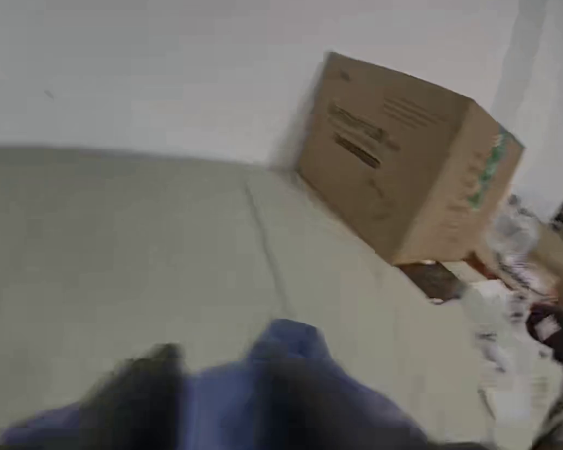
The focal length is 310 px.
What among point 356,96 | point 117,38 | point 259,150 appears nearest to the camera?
point 117,38

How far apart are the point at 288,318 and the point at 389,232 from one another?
45.8 cm

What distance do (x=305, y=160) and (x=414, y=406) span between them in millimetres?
953

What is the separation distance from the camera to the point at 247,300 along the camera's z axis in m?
0.55

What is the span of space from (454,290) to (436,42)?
1140mm

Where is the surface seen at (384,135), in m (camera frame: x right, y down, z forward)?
(0.313, -0.262, 0.879)

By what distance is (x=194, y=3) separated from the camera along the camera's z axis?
0.74 meters

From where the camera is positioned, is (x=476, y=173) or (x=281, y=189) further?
(x=281, y=189)

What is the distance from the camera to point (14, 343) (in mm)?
291

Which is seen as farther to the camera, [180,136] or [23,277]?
[180,136]

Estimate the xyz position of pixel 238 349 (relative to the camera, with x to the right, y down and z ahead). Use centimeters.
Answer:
(-6.1, 19.2, 45.2)

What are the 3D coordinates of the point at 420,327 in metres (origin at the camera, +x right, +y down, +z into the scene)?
(0.329, 0.232, 0.659)

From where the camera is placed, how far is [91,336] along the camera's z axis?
364mm

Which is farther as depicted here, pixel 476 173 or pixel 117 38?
pixel 476 173

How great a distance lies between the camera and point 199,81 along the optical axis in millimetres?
891

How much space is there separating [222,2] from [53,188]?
73.7 centimetres

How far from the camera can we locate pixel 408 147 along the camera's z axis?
807mm

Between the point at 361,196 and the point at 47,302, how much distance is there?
871mm

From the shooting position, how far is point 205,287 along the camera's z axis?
0.54m

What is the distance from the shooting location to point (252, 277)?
0.61 meters

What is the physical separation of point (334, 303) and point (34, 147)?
96.6cm

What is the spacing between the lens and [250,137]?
1095 millimetres

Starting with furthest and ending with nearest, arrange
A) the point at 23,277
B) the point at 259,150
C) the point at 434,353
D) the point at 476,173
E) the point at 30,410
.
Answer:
the point at 259,150 → the point at 476,173 → the point at 434,353 → the point at 23,277 → the point at 30,410
